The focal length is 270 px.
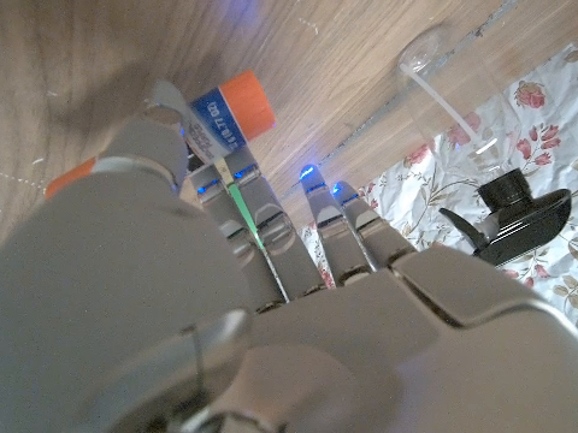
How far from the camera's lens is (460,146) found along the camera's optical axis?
0.213 m

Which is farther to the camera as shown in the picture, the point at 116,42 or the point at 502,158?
the point at 502,158

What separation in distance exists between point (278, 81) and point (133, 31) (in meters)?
0.092

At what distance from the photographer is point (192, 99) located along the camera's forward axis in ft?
0.573

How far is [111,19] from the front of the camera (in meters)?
0.120

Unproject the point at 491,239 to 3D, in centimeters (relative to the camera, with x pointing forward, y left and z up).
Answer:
(19.3, -15.3, -1.6)

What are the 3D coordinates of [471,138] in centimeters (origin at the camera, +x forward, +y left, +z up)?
(20.7, -14.6, 5.7)

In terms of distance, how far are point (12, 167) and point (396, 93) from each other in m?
0.312

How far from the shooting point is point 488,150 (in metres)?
0.199

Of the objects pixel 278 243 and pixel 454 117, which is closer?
pixel 278 243

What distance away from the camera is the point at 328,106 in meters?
0.248

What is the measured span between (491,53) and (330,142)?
0.202 metres

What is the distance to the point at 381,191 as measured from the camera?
58.1 cm

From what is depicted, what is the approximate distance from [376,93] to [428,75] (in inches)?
1.87

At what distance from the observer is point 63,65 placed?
0.422 ft

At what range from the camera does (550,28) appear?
30.2 centimetres

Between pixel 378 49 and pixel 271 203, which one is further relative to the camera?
pixel 378 49
